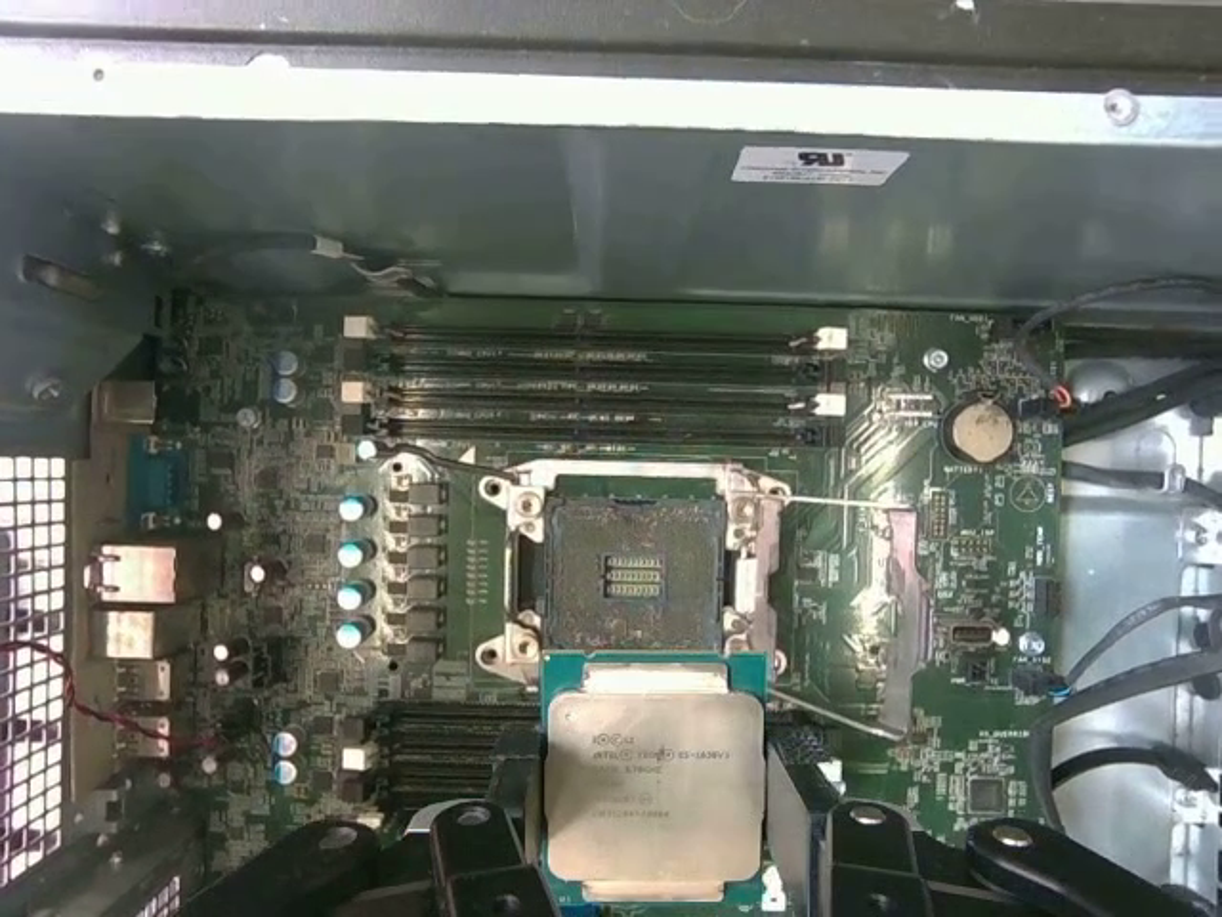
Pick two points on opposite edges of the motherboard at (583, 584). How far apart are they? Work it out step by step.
Actual size ≈ 28.3 cm
Opposite edges: (214, 584), (1056, 584)
Size in the image = 1056 − 214 = 842 px
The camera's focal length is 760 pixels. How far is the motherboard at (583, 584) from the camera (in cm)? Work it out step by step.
Depth = focal length × actual size ÷ size in the image = 760 × 28.3 ÷ 842 = 25.5 cm
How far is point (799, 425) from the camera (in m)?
0.249
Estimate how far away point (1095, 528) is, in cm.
26.9
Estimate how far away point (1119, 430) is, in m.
0.270
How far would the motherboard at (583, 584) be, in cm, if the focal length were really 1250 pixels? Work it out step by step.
Depth = focal length × actual size ÷ size in the image = 1250 × 28.3 ÷ 842 = 42.0 cm
